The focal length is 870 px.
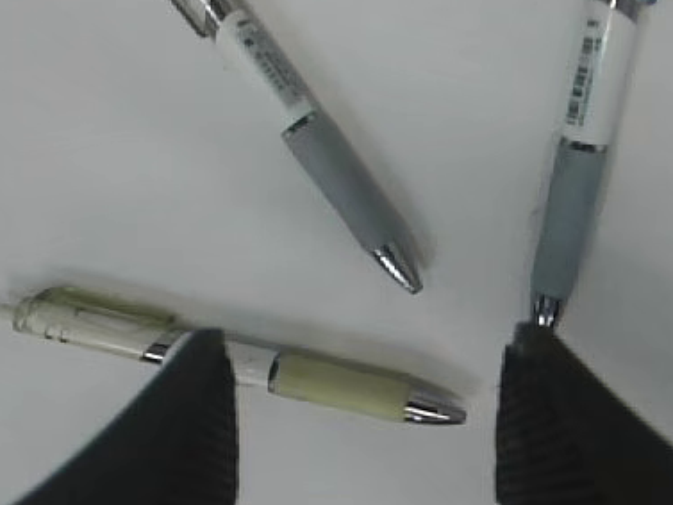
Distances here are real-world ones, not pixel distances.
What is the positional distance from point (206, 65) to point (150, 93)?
0.064 ft

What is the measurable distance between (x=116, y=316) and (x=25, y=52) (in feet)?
0.272

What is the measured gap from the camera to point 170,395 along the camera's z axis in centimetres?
9.9

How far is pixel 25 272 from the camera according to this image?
11.08 inches

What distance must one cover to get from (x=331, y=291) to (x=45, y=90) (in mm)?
104

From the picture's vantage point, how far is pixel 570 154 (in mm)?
210

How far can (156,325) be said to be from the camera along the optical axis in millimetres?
267

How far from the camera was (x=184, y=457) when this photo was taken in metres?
0.093

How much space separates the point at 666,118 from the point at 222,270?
0.427 feet

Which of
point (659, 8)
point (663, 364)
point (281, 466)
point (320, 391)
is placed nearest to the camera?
point (659, 8)

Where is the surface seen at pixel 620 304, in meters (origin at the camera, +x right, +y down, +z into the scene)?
(0.074, 0.013, 0.227)

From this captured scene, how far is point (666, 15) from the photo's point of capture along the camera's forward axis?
203mm

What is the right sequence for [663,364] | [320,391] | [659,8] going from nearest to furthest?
[659,8] → [663,364] → [320,391]

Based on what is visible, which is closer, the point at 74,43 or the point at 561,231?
the point at 561,231

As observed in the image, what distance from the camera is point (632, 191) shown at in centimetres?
21.8

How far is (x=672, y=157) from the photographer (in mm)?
213

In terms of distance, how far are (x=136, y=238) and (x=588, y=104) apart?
13.8 cm

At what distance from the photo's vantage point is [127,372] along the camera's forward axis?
0.280 m

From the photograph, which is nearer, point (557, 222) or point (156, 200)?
point (557, 222)

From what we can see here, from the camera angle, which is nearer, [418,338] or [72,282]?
[418,338]

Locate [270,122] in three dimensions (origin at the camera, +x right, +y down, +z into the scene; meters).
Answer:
(-0.018, -0.036, 0.240)

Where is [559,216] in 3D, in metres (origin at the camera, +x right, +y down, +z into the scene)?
(0.055, -0.009, 0.216)

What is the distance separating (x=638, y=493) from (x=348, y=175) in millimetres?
160
